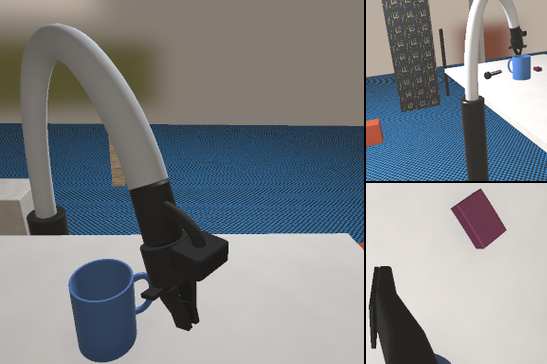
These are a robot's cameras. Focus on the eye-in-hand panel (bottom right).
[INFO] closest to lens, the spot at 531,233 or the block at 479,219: The block at 479,219.
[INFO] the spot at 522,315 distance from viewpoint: 23.4 cm.
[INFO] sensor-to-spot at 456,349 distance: 21.3 cm.
